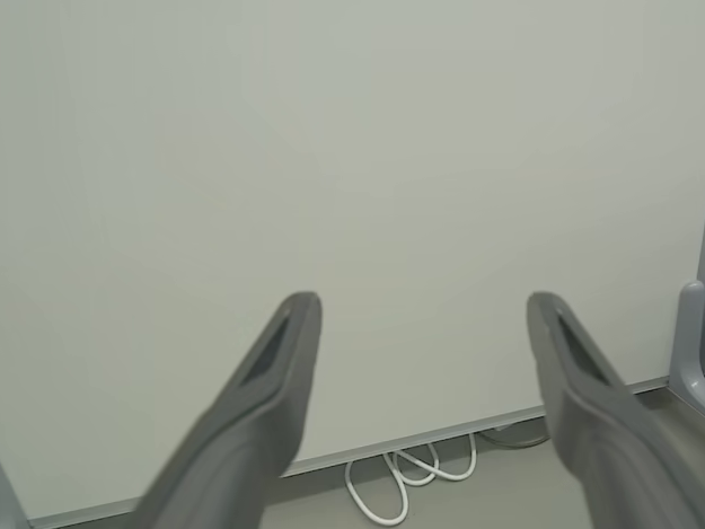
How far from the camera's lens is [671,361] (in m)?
0.799

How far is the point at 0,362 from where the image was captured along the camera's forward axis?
65.6cm

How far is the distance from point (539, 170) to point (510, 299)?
0.570 ft

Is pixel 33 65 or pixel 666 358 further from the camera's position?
pixel 666 358

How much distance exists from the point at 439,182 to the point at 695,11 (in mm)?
373

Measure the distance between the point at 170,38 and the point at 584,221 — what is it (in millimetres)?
515

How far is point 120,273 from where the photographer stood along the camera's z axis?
2.083ft

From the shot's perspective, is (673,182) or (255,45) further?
(673,182)

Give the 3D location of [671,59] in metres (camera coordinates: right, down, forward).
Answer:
(0.387, -0.253, 0.621)

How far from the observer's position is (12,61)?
55.1 centimetres

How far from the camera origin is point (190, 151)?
1.959 ft

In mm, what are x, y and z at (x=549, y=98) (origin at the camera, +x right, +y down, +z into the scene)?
(230, -196, 622)

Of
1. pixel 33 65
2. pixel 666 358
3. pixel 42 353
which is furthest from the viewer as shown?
pixel 666 358

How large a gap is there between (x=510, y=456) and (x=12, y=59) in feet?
2.562

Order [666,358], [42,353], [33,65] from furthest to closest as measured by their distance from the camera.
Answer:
[666,358], [42,353], [33,65]

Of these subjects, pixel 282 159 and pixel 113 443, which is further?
pixel 113 443

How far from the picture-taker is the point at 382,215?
649 mm

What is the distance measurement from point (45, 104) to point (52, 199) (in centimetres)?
9.3

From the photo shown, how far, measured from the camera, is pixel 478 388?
0.758m

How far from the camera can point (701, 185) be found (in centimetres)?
69.1

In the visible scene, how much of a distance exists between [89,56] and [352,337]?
1.327 ft

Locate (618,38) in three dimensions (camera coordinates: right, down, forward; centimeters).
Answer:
(30.9, -26.6, 60.5)

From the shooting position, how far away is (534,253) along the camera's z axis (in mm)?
693
